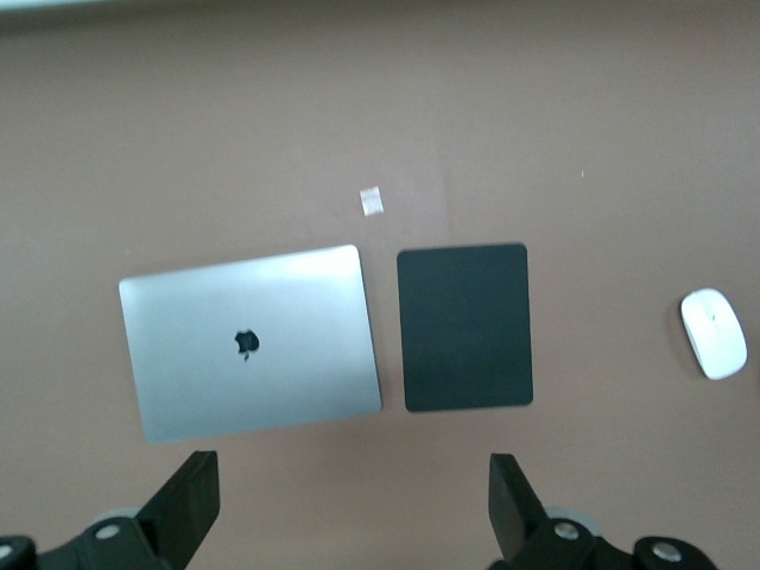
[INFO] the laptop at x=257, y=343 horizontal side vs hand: left
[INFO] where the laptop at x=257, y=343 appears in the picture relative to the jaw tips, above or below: above
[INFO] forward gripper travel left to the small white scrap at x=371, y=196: 423 mm
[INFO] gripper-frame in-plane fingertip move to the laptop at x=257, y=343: left 148 mm, down 40 mm
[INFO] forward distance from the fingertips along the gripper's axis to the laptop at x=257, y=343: 405 mm
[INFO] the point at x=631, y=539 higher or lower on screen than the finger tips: lower
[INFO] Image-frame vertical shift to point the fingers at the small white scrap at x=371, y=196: up
